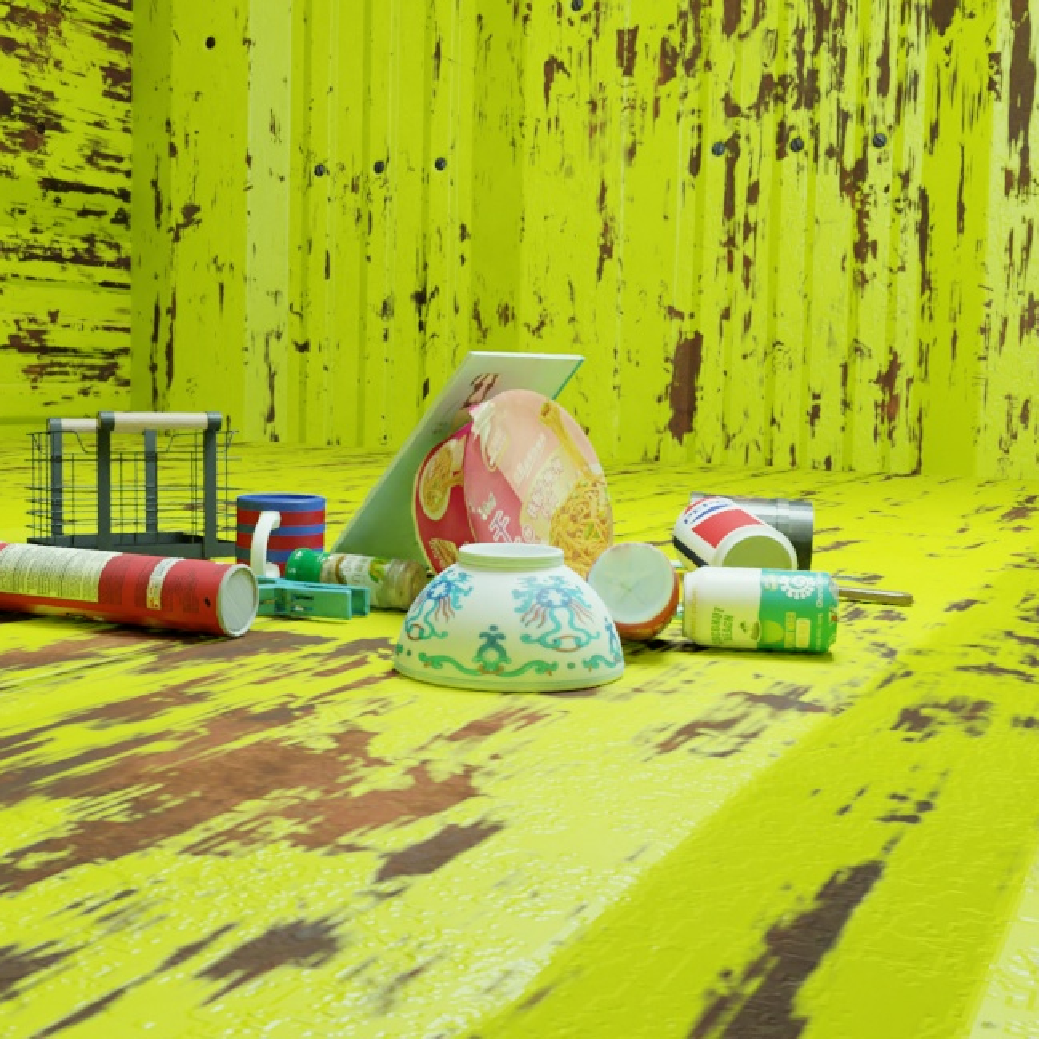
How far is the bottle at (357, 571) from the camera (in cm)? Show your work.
Endpoints: (284, 569), (425, 586)
Actual span ≈ 11.1 cm
Apparent span = √((425 − 284)² + (586 − 569)²) = 142 px
Focal length ≈ 1470 px
Depth = focal length × actual span ÷ apparent span = 1470 × 11.1 ÷ 142 = 114.9 cm
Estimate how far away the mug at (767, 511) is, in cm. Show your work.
Endpoints: (690, 502), (814, 509)
Actual span ≈ 11.3 cm
Apparent span = √((814 − 690)² + (509 − 502)²) = 124 px
Depth = focal length × actual span ÷ apparent span = 1470 × 11.3 ÷ 124 = 134.0 cm
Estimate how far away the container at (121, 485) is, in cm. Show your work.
Endpoints: (29, 486), (231, 487)
Actual span ≈ 19.0 cm
Apparent span = √((231 − 29)² + (487 − 486)²) = 202 px
Depth = focal length × actual span ÷ apparent span = 1470 × 19.0 ÷ 202 = 138.3 cm
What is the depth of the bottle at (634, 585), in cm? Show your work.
Endpoints: (634, 542), (634, 641)
Actual span ≈ 6.8 cm
Apparent span = 641 − 542 = 99 px
Depth = focal length × actual span ÷ apparent span = 1470 × 6.8 ÷ 99 = 101.0 cm
